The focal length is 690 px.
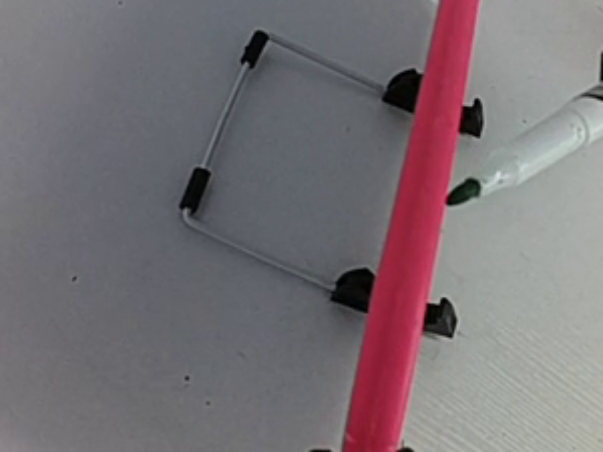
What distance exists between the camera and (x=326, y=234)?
422 millimetres

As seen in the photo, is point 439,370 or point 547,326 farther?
point 547,326

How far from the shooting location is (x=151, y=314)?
1.225 feet

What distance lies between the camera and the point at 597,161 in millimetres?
507

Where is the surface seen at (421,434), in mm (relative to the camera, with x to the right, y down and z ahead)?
(67, 122, 381)

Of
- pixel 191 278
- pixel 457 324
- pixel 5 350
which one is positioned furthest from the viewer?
pixel 457 324

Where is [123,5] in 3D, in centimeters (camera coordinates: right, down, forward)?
(-12.9, -15.3, 45.7)

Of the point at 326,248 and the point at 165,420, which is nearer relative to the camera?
the point at 165,420

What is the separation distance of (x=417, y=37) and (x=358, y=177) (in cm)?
14.5

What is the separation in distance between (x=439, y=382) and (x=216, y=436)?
135 millimetres

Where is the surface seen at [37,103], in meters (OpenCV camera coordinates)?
(-0.168, -0.073, 0.407)

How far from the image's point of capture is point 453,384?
39.9cm

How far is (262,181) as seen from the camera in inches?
16.79

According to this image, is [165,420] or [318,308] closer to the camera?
[165,420]

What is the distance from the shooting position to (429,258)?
77 mm

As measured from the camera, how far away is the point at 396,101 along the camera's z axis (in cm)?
47.8

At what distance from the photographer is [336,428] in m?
0.372

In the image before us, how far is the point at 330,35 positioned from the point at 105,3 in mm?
167

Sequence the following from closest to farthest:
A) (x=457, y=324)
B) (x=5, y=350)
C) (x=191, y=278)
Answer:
(x=5, y=350), (x=191, y=278), (x=457, y=324)

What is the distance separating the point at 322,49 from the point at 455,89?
0.411 metres

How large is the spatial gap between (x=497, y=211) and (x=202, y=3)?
0.259 m

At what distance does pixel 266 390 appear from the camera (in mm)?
372

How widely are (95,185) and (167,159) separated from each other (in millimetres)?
48
